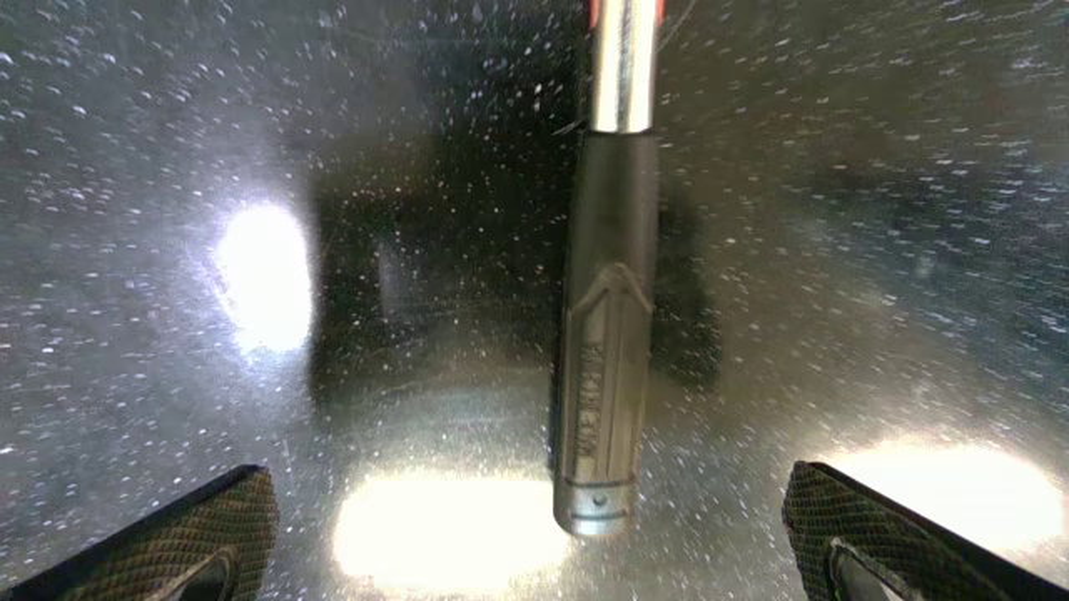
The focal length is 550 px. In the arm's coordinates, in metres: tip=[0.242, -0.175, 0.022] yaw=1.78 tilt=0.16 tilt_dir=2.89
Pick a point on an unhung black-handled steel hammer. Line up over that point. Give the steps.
Unhung black-handled steel hammer: at (603, 334)
Spot straight below the gripper: (529, 427)
Error right in the image: about 0.012 m
Error up in the image: about 0.024 m
Image right, in the arm's axes = (cos(yaw), sin(yaw)) = (cos(1.78), sin(1.78)) = (-0.208, 0.978)
Image up, in the arm's axes = (-sin(yaw), cos(yaw)) = (-0.978, -0.208)
Move = error right * image right + error up * image up = 0.012 * (-0.208, 0.978) + 0.024 * (-0.978, -0.208) = (-0.026, 0.007) m
New position = tip + move = (0.242, -0.175) + (-0.026, 0.007) = (0.216, -0.168) m
Distance to move = sqrt((-0.026)^2 + 0.007^2) = 0.027 m
Lined up to begin with (within 0.02 m)? 0.027 >= 0.02, so no
